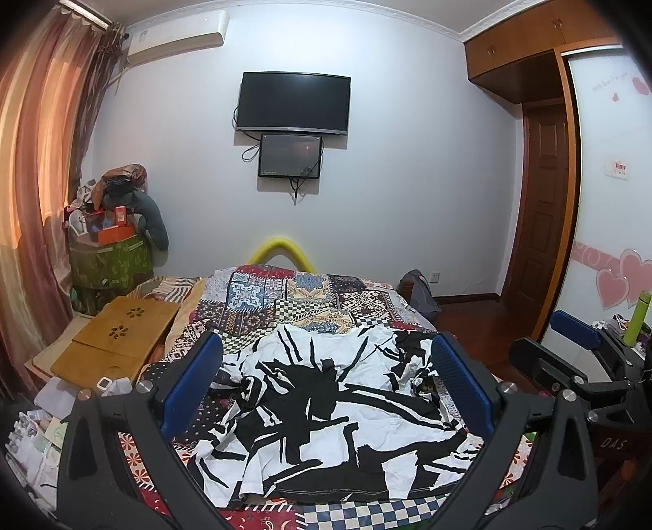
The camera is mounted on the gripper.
**Question:** What's the camera's distance to the patchwork bed at column 285, row 298? (Unit: m)
**Answer:** Roughly 0.9 m.

**Question:** What's the camera's distance to the rumpled black-and-white garment at column 334, row 412? (Unit: m)
**Answer:** Roughly 0.3 m.

**Question:** What's the camera's distance to point column 442, row 281? (Unit: m)
**Answer:** Roughly 2.0 m.

**Question:** What's the camera's distance to point column 484, row 171? (Unit: m)
**Answer:** Roughly 1.8 m.

**Question:** What's the camera's distance to point column 345, row 197? (Unit: m)
**Answer:** Roughly 1.7 m.

